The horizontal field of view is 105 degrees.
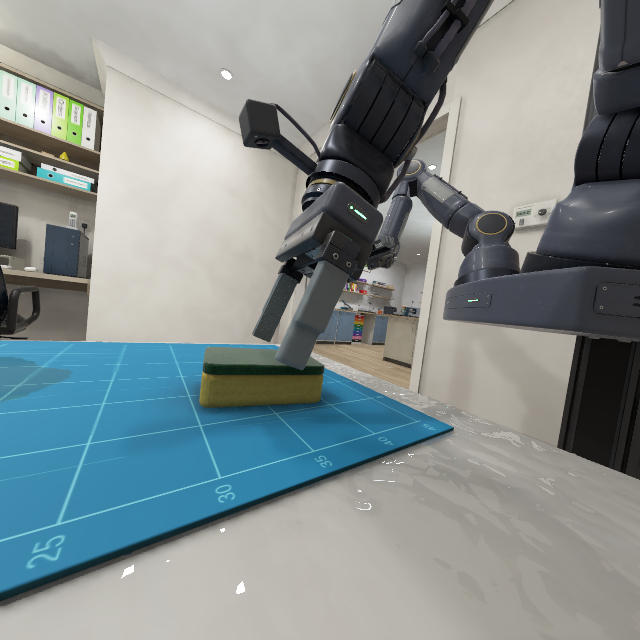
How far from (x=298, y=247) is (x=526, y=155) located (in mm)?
1526

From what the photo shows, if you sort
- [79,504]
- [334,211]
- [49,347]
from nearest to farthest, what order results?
[79,504], [334,211], [49,347]

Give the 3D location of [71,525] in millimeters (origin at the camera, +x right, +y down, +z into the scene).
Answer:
(-80, 67, 80)

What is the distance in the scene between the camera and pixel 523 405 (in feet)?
3.55

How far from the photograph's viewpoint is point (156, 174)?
213.2 cm

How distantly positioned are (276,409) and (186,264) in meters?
2.56

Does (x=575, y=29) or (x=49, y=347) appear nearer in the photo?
(x=49, y=347)

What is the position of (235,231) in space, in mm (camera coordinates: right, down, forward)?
(-883, -925, 2569)

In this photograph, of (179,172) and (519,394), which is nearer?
(519,394)

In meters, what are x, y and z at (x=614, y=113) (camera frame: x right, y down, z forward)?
(0.355, -0.249, 0.296)

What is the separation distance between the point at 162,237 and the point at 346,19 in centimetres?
203.3

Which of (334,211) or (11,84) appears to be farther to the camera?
(11,84)

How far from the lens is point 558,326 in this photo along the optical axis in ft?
1.02

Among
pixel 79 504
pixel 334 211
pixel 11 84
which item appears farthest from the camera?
pixel 11 84

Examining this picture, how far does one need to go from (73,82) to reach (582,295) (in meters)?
3.75

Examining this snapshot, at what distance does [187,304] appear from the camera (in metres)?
2.38

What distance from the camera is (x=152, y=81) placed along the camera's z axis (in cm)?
202.1

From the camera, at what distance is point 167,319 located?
7.551ft

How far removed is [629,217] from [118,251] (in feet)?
8.94

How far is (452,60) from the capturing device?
0.21 metres

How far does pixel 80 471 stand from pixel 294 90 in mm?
2706

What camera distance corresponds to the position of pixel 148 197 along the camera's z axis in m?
2.12

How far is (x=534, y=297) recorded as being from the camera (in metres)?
0.34
